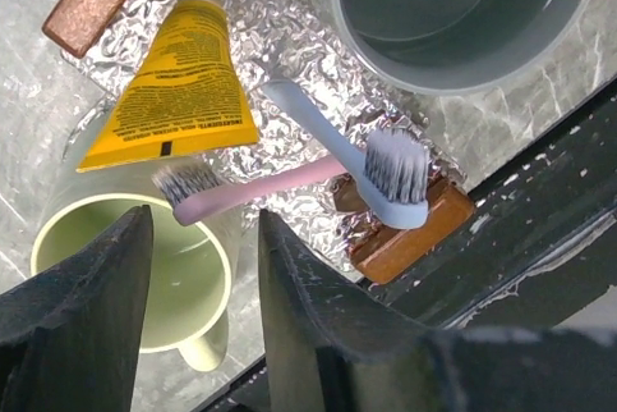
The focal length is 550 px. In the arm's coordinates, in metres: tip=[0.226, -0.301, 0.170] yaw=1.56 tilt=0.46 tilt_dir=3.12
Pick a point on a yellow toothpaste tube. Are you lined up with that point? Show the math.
Yellow toothpaste tube: pixel (182, 114)
Spot straight below the gripper: (216, 66)
Offset right in the picture ≈ -0.006 m
Offset up in the picture ≈ 0.026 m (as if seen from straight overhead; perspective puts the point's pixel below the landing spot)
Picture right, in the arm's axes = (cos(yaw), sin(yaw)) = (cos(1.56), sin(1.56)) = (0.011, 1.000)
Picture up, in the arm's axes = (-sin(yaw), cos(yaw)) = (-1.000, 0.011)
Move = offset right · picture right + offset up · picture up = -0.006 · (0.011, 1.000) + 0.026 · (-1.000, 0.011) = (-0.026, -0.006) m
New position = tip + move = (0.226, -0.301) + (-0.026, -0.006) = (0.200, -0.307) m
Distance to move = √((-0.026)² + (-0.006)²) = 0.027 m
Lined up (within 0.02 m)? 0.027 ≥ 0.02, so no
